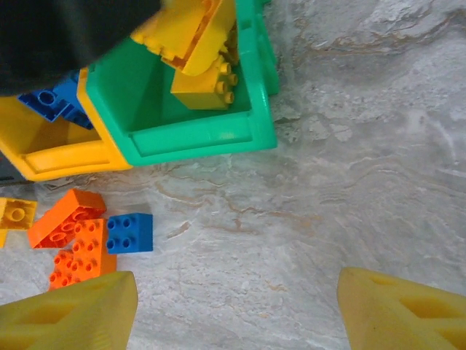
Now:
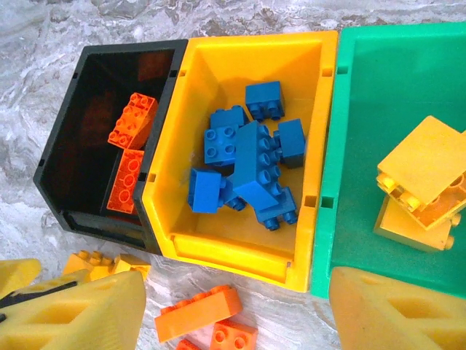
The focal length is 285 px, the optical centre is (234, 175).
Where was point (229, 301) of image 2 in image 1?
[79, 196]
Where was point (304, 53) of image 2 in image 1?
out of view
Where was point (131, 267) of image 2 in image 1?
[7, 200]
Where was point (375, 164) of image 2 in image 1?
hidden
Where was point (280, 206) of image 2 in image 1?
hidden
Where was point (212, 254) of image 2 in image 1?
[56, 161]
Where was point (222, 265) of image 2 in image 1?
[67, 168]
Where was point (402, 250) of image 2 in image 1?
[211, 115]
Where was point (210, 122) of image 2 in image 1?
hidden
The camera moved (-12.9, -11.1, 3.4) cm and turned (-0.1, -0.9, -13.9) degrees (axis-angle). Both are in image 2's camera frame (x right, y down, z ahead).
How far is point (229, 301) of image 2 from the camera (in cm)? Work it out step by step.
In image 1: (79, 196)
Lens distortion: small
Corrected for the turn = (79, 196) rotated by (0.1, 0.9, 13.9) degrees = (84, 158)
Parallax in x = 84 − 229 = -145 px
Pixels from centre = 84 − 234 = -150 px
Depth = (focal length × move right − pixels from centre × move ahead) ÷ parallax = (285 × (-12.9) − (-150) × 3.4) ÷ (-145) = (-3676.5 − (-510)) ÷ (-145) = -3166.5 ÷ (-145) = 21.8 cm
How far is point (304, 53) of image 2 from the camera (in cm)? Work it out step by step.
In image 1: out of view, so can't triangulate
Depth ≈ 21.1 cm
